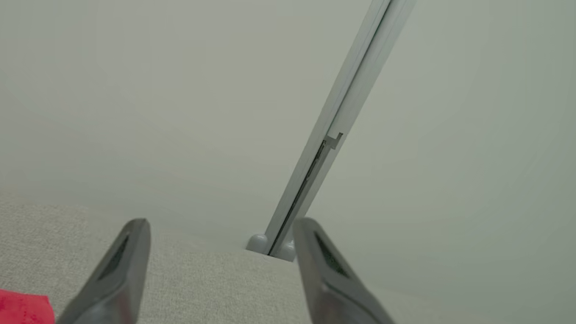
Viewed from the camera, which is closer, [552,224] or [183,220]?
[183,220]

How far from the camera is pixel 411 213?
0.829 m

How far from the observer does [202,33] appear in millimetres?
627

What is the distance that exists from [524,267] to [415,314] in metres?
0.621

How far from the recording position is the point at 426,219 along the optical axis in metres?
0.839

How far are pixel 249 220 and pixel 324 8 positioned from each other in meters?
0.420

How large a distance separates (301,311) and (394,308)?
0.522ft

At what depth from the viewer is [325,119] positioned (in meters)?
0.725

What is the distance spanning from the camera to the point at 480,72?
75.7 centimetres

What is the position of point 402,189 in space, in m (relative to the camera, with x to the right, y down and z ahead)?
(0.236, 0.061, 0.806)

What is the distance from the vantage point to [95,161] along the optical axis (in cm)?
65.0

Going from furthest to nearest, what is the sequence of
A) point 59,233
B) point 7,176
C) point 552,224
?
point 552,224
point 7,176
point 59,233

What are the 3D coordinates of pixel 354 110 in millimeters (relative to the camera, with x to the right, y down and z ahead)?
(123, -96, 731)

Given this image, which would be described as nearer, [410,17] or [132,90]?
[132,90]

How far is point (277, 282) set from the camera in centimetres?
39.2

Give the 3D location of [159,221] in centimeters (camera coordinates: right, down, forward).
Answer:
(-26.5, 12.2, 71.0)

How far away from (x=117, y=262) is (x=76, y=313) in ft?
0.057

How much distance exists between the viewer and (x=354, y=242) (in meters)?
0.828

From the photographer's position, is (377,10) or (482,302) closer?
(377,10)

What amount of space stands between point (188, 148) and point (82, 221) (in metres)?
0.344

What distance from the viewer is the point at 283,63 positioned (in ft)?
2.213

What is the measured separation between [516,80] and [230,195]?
0.592 metres

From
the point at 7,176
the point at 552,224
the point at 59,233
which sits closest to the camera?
the point at 59,233
